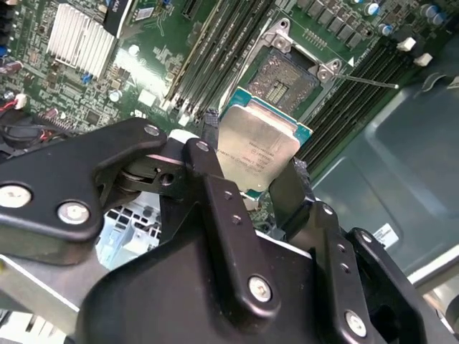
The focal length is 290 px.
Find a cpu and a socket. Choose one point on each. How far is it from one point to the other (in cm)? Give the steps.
Cpu: at (257, 147), depth: about 14.4 cm
Socket: at (287, 75), depth: about 24.3 cm
Gap across the image: about 7.8 cm
Depth gap = 24.3 - 14.4 = 9.9 cm
Total distance = sqrt(gap across the image^2 + depth gap^2) = sqrt(7.8^2 + 9.9^2) = 12.6 cm
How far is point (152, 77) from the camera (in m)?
0.248
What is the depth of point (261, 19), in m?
0.221
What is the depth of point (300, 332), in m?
0.065
